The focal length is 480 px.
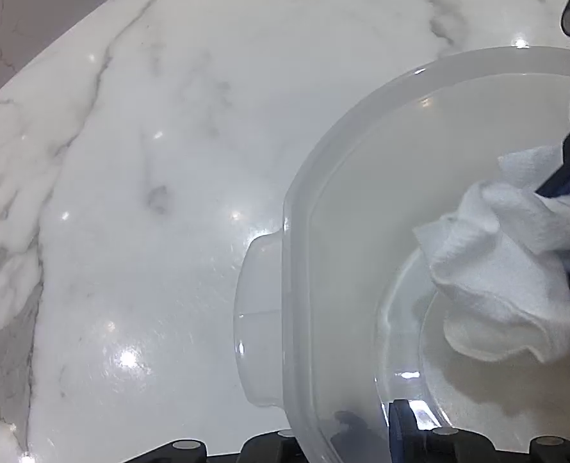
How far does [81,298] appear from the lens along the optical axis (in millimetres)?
183

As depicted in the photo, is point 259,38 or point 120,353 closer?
point 120,353

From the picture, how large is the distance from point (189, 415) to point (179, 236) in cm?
6.9

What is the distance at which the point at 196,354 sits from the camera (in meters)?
0.157

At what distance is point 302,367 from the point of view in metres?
0.143

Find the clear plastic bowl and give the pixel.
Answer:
[310,283]

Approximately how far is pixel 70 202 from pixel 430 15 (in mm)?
196

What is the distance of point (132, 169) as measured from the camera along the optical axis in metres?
0.211

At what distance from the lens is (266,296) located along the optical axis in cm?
16.1

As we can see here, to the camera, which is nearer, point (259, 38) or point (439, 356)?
point (439, 356)

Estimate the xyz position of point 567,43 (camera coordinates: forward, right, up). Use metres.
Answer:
(0.190, 0.129, 0.097)

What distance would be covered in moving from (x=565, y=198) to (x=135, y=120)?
0.637 ft

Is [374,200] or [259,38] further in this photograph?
[259,38]

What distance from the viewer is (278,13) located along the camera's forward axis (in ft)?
0.806

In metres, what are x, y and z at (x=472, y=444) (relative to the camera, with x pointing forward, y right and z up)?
(0.086, 0.038, -0.043)

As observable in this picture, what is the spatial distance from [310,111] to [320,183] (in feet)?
0.136

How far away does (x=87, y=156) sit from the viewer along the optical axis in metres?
0.226

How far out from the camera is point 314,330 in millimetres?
151
